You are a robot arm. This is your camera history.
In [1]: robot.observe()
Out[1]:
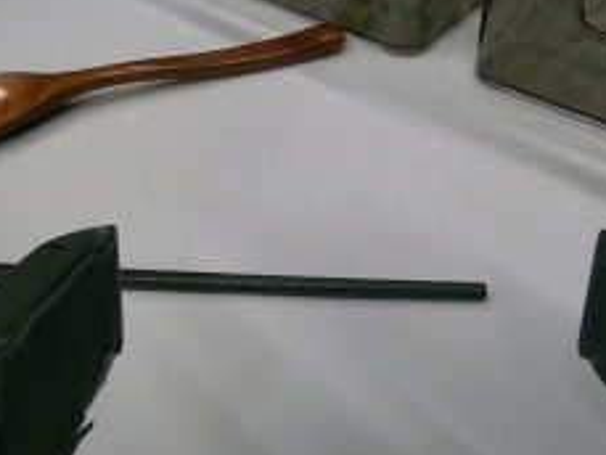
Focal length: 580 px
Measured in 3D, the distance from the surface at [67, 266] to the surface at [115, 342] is 2 cm.
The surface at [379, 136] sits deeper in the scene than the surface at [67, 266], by 12 cm.
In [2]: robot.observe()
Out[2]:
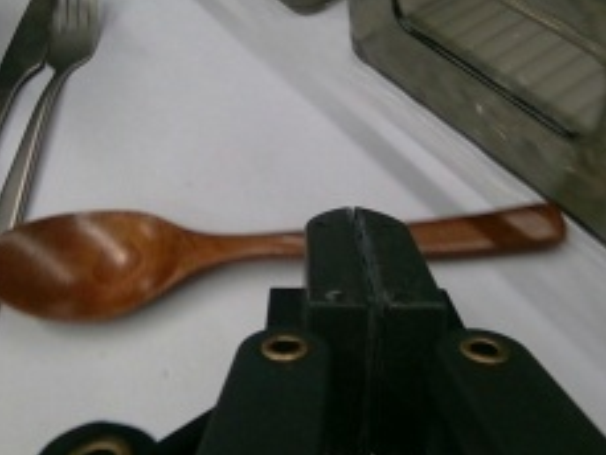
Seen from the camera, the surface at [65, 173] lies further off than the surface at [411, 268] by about 15 cm.
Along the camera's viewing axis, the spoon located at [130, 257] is 18 cm out.
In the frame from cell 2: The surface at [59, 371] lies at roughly 18 cm from the camera.
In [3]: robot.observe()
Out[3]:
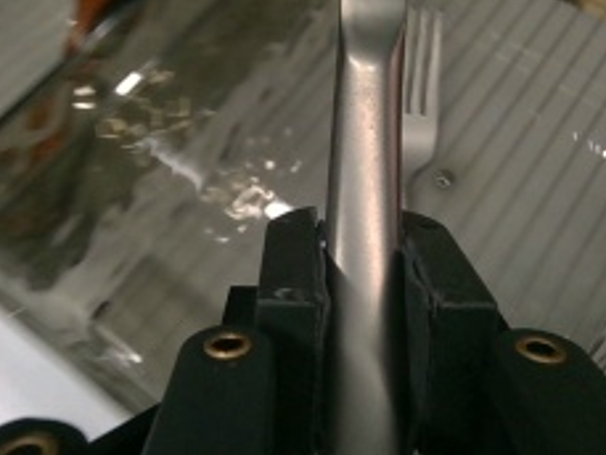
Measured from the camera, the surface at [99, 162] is 20 cm away.
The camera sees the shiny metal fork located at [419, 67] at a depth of 24 cm.
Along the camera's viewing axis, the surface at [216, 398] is 6 cm out.
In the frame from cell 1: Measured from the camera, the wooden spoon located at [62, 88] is 22 cm away.
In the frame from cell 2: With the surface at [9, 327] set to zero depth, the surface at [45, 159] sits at 4 cm.
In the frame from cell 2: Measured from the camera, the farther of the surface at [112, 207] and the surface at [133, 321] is the surface at [112, 207].
